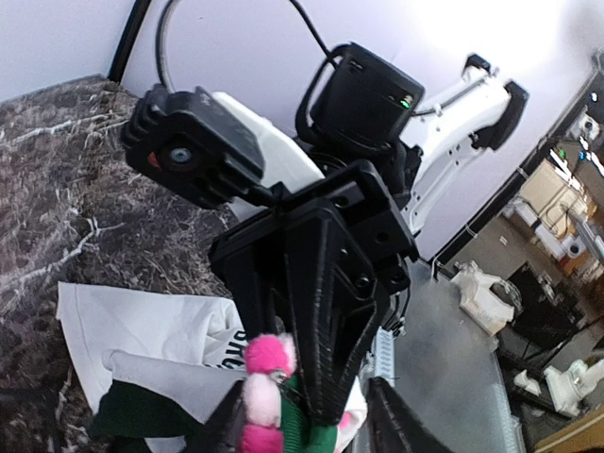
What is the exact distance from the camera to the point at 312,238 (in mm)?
130

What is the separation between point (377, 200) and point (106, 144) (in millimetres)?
539

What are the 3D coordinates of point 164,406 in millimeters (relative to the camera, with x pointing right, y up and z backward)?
(-77, -106, -158)

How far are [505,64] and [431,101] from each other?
456mm

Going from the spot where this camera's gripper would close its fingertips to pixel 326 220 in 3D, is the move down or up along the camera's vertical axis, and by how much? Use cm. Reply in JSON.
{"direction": "up", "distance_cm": 5.6}

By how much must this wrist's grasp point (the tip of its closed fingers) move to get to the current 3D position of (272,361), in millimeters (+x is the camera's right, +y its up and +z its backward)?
(-11, 9, -8)

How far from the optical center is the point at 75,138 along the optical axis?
18.38 inches

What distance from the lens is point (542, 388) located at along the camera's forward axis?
68.5 centimetres

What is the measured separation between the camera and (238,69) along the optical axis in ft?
2.24

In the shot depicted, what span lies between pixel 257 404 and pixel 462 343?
0.72 meters

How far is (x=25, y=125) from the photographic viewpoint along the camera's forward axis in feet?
1.35

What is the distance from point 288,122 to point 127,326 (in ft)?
1.86

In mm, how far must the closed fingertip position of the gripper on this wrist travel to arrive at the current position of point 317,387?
12

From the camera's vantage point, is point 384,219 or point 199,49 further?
point 199,49

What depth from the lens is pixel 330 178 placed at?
150 millimetres

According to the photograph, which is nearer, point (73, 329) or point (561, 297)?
point (73, 329)

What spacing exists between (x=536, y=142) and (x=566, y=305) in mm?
3458

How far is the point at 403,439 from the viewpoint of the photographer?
0.06m

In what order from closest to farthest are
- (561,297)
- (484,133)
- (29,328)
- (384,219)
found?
(384,219) → (29,328) → (484,133) → (561,297)

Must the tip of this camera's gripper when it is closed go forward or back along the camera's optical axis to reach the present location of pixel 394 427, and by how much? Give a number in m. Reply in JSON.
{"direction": "back", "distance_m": 0.024}

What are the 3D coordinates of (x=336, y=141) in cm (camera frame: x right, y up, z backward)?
(2.5, 5.3, -20.1)

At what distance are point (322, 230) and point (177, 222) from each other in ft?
1.30

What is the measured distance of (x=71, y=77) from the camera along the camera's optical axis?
581 mm

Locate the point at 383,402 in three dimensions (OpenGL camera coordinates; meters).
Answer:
(0.024, -0.050, -0.080)

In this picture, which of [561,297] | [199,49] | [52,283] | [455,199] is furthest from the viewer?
[561,297]

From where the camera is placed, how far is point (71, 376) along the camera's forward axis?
239 mm

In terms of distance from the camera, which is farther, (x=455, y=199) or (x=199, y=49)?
(x=455, y=199)
